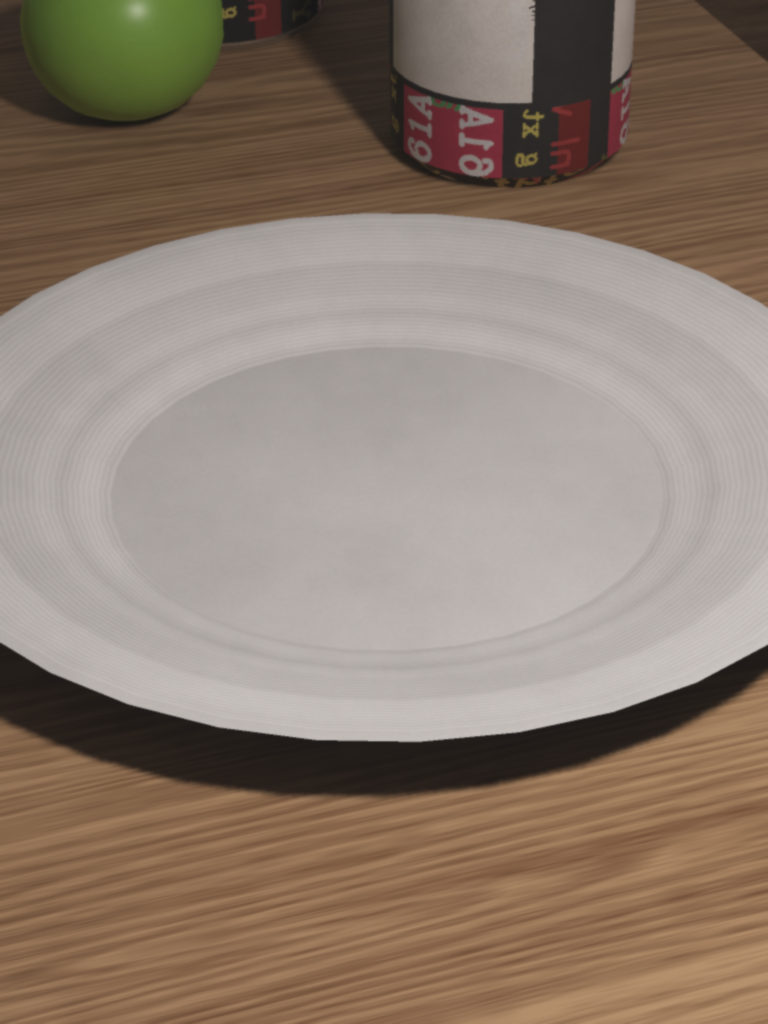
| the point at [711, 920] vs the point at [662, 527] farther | the point at [662, 527] |
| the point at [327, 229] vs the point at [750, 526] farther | the point at [327, 229] |
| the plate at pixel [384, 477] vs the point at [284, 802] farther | the plate at pixel [384, 477] |
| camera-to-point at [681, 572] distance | 54.3 cm |
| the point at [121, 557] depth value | 55.6 cm |
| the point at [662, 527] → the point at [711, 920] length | 12.9 cm |
